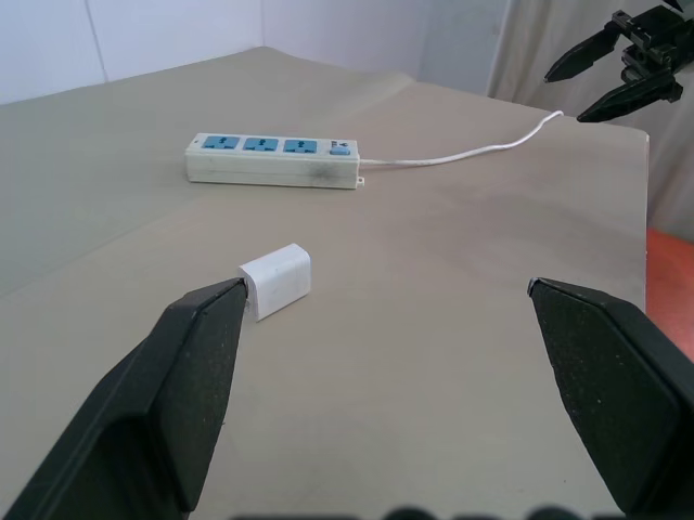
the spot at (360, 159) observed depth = 47.4 cm
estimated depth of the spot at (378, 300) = 30.8 cm
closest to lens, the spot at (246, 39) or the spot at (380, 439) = the spot at (380, 439)
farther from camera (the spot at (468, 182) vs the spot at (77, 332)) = the spot at (468, 182)
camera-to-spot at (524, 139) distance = 58.8 cm
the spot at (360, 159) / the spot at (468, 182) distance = 12.4 cm
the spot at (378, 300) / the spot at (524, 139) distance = 41.3 cm
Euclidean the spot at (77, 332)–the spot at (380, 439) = 19.7 cm
